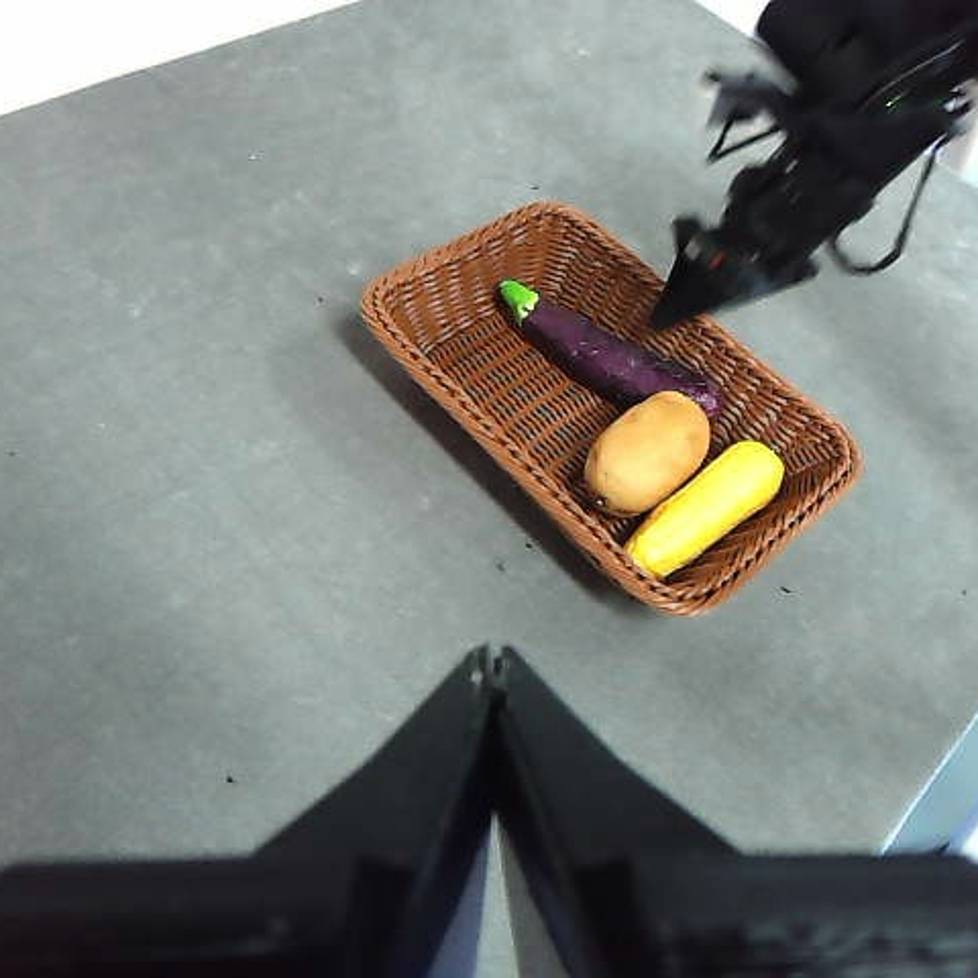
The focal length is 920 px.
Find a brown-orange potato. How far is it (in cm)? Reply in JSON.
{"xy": [650, 451], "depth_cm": 55.1}
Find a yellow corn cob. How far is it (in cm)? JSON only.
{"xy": [705, 508], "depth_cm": 54.2}
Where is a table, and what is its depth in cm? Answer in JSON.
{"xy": [133, 408], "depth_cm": 58.8}
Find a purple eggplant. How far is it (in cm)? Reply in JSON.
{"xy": [610, 357], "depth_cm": 61.6}
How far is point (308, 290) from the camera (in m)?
0.673
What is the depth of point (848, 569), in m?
0.606
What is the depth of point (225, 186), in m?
0.724
